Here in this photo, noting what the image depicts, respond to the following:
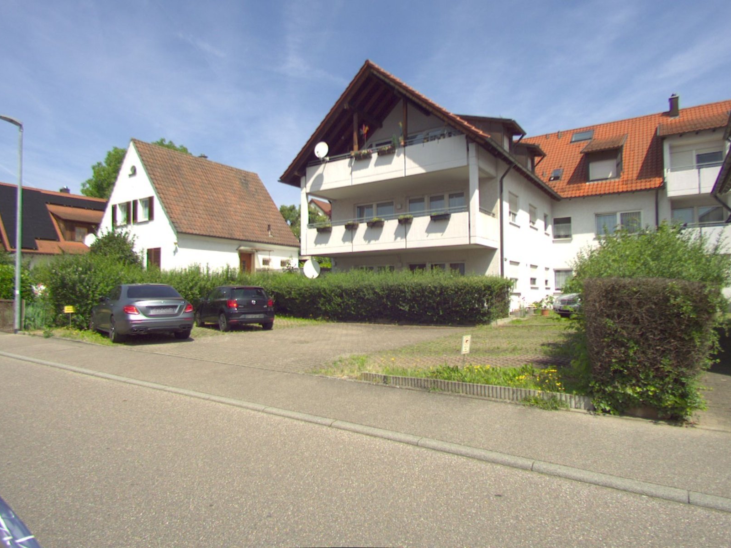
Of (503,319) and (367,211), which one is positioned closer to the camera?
(503,319)

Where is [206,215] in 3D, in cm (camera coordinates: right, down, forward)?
(-877, -316, 2484)

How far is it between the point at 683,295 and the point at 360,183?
14.9 meters

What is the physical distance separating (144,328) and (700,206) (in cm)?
2511

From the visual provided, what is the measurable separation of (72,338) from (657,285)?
42.3ft

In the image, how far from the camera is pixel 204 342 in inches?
454

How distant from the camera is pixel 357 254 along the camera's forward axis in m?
19.8

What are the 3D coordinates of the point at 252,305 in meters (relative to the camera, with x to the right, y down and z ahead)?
(-3.49, 0.95, 13.96)

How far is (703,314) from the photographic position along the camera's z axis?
4260 mm

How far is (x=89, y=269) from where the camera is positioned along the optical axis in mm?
13877

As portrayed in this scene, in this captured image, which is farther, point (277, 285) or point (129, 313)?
point (277, 285)

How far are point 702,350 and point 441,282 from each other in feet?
35.6

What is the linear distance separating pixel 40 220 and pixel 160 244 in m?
19.9

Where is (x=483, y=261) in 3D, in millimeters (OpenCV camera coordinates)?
(4592, -486, 18029)

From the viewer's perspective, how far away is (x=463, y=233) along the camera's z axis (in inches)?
634

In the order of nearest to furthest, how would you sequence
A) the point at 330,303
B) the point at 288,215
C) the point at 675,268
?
the point at 675,268, the point at 330,303, the point at 288,215

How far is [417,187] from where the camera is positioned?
63.6 feet

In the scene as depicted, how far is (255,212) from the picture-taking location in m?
28.7

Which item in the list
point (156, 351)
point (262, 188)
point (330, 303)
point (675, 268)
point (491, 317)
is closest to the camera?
point (675, 268)

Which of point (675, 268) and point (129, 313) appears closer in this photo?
point (675, 268)

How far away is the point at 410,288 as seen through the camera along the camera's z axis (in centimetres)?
1563

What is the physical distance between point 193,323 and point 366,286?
278 inches

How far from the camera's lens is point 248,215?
27.9 metres
